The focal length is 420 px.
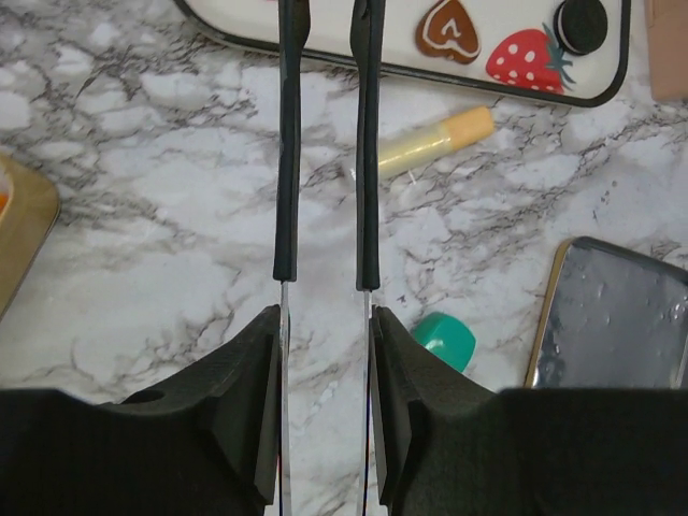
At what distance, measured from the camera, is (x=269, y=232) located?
27.8cm

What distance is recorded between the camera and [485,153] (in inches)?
12.83

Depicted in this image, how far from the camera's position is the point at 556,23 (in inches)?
13.21

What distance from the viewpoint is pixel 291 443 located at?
11.43 inches

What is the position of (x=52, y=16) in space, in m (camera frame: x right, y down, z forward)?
(-0.166, -0.139, 0.235)

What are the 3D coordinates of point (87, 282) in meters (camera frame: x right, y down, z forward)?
(-0.154, 0.011, 0.247)

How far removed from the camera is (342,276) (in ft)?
0.97

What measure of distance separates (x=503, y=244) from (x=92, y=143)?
0.962 feet

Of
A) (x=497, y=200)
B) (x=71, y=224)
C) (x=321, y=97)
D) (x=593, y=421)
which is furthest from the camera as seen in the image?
(x=497, y=200)

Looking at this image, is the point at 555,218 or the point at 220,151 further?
the point at 555,218

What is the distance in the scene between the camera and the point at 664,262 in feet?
1.26

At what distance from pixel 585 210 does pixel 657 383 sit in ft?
0.61

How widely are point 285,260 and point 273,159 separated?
6.39 inches

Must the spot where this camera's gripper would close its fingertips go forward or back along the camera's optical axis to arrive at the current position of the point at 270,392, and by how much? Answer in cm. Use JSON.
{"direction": "back", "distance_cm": 3.2}

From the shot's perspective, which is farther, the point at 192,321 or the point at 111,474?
the point at 192,321

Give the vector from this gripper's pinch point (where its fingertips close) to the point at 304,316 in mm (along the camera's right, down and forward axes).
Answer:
(-22, 18, 139)

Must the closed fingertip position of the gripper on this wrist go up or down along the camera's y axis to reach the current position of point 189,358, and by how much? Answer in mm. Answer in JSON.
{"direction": "down", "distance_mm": 42}

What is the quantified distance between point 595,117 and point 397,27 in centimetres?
19.3

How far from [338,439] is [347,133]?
8.47 inches

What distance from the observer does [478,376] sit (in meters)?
0.33

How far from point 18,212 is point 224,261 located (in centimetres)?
10.9

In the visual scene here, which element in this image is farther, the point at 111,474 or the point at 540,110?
the point at 540,110

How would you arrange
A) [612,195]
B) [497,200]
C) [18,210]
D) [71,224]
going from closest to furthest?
[18,210]
[71,224]
[497,200]
[612,195]

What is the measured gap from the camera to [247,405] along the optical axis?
0.300 ft

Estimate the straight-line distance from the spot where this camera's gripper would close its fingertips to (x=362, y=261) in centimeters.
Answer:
2.7

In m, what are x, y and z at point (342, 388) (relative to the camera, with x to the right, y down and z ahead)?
(-0.004, 0.089, 0.299)

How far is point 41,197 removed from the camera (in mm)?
217
